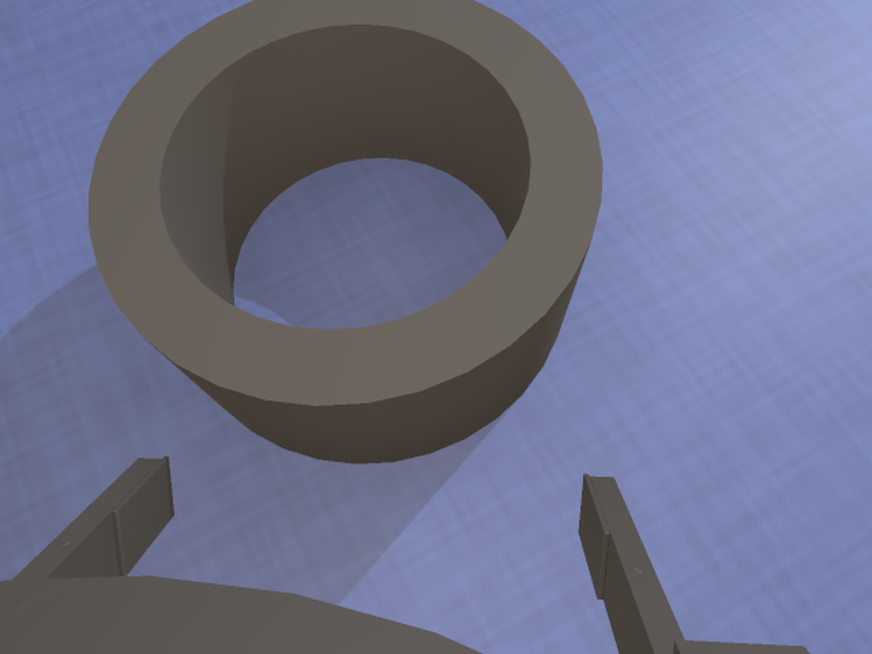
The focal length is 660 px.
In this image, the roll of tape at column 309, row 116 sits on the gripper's left.
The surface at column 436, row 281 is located 0.071m from the end effector's fingertips.
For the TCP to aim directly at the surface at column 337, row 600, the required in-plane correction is 0.011m left and 0.034m down.
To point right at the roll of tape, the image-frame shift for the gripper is up.
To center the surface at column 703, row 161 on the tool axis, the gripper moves 0.085m right and 0.058m up.
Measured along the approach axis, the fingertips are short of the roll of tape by 0.071m.
